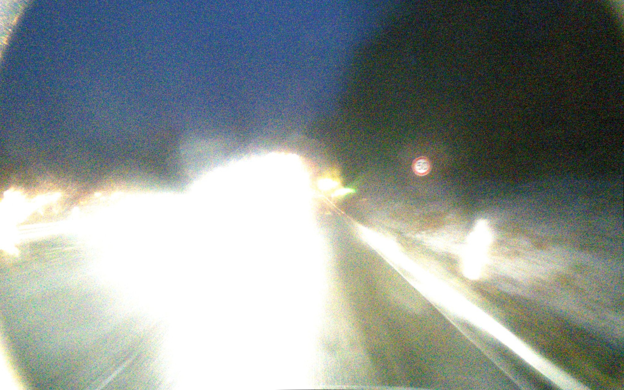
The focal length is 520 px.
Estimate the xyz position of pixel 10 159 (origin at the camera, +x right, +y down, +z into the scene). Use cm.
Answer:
(-672, -67, 1151)

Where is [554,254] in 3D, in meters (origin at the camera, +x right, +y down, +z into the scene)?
(4.01, 1.01, 8.85)

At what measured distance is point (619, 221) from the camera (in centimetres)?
847

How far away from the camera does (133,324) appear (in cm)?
605

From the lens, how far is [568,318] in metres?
6.20

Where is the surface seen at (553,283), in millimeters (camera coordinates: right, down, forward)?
(3423, 1263, 7600)

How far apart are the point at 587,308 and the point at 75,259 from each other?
10366 millimetres

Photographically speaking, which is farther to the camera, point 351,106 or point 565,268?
point 351,106

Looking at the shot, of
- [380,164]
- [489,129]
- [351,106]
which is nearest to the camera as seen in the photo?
[380,164]

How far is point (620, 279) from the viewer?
6.65 metres

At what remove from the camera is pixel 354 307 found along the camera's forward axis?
23.1ft

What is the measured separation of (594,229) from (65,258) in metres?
10.7

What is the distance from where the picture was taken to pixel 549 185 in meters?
13.1

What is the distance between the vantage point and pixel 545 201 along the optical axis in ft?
40.0

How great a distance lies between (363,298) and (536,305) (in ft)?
7.58

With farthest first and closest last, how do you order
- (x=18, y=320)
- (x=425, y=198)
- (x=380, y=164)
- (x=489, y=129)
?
(x=425, y=198)
(x=489, y=129)
(x=380, y=164)
(x=18, y=320)

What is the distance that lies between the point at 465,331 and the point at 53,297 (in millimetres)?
5586

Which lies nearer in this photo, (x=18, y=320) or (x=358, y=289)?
(x=18, y=320)

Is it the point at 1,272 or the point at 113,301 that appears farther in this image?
the point at 1,272

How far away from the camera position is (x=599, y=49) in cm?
1175

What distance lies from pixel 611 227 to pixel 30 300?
8.79m

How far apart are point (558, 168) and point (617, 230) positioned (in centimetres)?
635

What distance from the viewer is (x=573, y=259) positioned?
814cm
